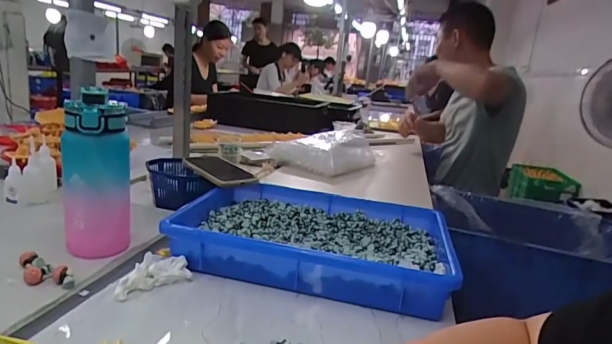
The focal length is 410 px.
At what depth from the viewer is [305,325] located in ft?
1.44

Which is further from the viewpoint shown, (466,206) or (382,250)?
(466,206)

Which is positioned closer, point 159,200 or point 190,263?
point 190,263

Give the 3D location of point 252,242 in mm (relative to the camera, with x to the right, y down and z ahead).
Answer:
(-64, 84, 486)

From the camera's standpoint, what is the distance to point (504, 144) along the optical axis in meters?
1.44

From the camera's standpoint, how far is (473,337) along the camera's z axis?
0.33 meters

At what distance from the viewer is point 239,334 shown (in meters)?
0.41

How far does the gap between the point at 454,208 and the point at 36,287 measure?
106.9 centimetres

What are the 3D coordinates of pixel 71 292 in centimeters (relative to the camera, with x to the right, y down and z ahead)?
(-26.2, 13.4, 45.5)

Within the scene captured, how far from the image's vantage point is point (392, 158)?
138.7 cm

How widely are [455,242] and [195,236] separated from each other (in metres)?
0.63

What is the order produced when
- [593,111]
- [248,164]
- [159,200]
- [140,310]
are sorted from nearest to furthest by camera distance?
1. [140,310]
2. [159,200]
3. [248,164]
4. [593,111]

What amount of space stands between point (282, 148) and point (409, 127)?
0.55 metres

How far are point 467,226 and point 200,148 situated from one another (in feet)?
2.64

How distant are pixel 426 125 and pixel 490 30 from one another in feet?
1.53

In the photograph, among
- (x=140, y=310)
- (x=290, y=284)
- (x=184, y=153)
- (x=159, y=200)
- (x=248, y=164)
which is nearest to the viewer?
(x=140, y=310)

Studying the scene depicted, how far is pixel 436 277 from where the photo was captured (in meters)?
0.45

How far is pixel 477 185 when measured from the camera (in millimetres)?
1483

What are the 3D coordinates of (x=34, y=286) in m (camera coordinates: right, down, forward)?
(-0.307, 0.129, 0.460)

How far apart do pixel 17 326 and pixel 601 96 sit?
103.91 inches

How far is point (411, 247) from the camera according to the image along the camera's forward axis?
0.63m

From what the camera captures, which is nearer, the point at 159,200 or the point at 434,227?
the point at 434,227

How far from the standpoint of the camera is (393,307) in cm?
47.7
